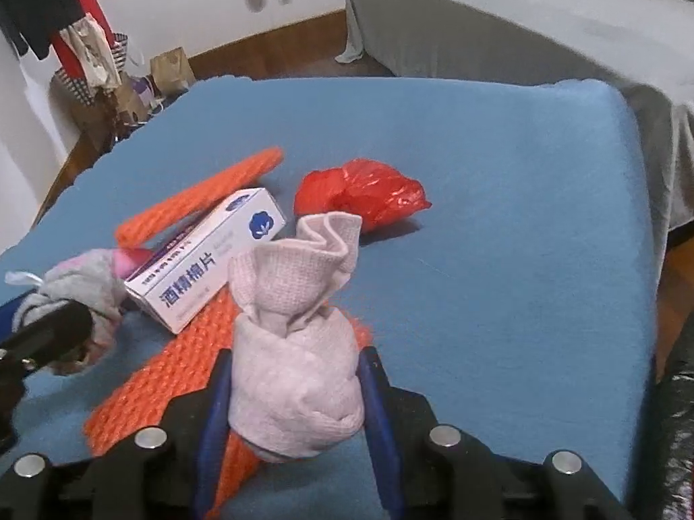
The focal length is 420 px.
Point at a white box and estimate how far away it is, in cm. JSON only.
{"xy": [185, 272], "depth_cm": 23.2}
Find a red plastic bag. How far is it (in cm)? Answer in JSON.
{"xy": [365, 187], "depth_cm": 24.1}
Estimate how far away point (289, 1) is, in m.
2.141
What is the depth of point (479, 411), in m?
0.166
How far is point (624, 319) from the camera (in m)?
0.168
